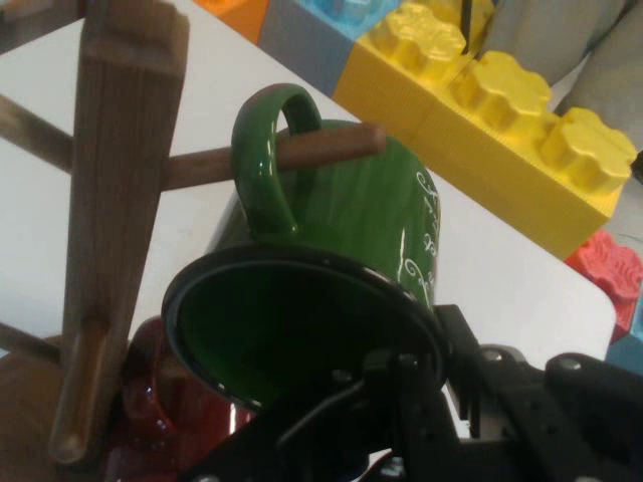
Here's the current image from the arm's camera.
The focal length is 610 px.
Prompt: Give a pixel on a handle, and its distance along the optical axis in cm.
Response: x=262, y=161, 15.2 cm

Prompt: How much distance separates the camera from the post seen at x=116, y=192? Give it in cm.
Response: 16.4 cm

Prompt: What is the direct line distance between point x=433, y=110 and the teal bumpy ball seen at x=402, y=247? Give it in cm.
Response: can't see any teal bumpy ball

